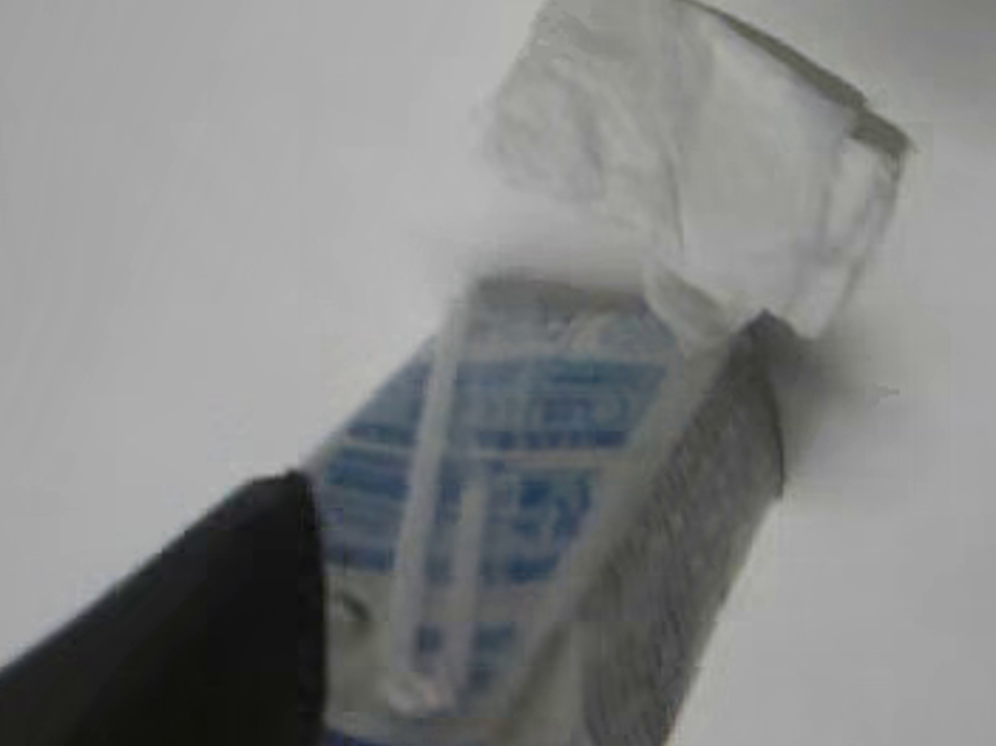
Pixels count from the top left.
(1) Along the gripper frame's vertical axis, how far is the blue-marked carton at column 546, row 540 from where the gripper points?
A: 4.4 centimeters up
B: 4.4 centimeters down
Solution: B
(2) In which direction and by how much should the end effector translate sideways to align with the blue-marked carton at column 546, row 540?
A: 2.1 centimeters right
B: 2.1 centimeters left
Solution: B
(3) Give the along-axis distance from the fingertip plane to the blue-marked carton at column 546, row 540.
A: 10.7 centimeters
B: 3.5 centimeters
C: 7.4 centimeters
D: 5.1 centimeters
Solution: C
